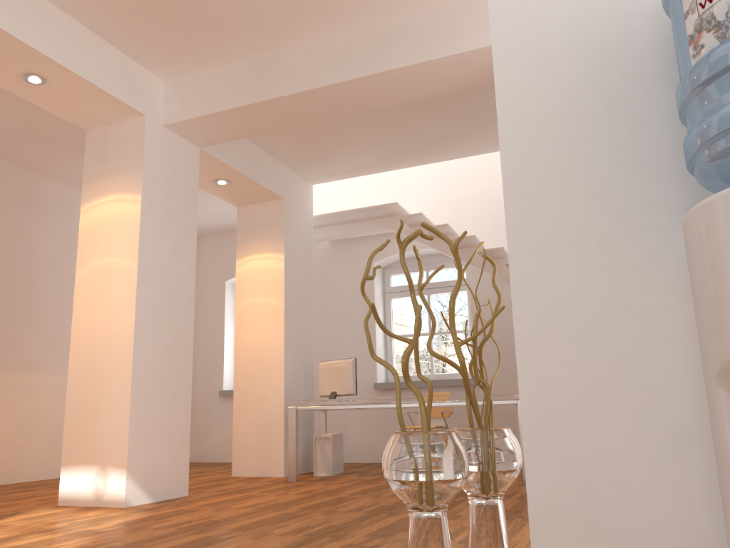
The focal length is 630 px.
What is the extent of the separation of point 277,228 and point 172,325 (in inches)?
87.8

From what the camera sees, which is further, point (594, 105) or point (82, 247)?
point (82, 247)

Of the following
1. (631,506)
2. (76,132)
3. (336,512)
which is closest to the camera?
(631,506)

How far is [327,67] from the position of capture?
4.74 meters

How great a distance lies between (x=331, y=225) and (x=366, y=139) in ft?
6.17

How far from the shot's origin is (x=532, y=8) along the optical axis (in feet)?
5.03

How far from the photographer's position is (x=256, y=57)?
5020 millimetres

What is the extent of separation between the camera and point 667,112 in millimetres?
1365

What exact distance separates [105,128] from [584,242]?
15.8 feet

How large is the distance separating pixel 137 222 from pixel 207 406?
4953 mm

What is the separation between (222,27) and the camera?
15.2ft

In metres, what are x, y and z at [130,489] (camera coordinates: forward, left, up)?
(4.50, 1.67, -1.53)

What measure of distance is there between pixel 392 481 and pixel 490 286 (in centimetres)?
671

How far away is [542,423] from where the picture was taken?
1340mm

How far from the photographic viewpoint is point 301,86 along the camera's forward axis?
4.80 meters

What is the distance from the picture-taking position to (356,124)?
246 inches

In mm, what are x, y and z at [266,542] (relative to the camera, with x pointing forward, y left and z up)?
(3050, 476, -1295)

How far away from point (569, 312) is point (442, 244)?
6.27 metres

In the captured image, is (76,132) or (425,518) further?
(76,132)

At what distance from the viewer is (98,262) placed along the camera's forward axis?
16.3 ft

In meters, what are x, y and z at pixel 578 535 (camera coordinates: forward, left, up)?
(1.27, -0.43, -0.53)

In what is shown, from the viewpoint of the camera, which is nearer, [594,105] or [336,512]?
[594,105]

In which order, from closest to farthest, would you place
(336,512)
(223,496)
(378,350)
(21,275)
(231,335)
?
(336,512) → (223,496) → (21,275) → (378,350) → (231,335)
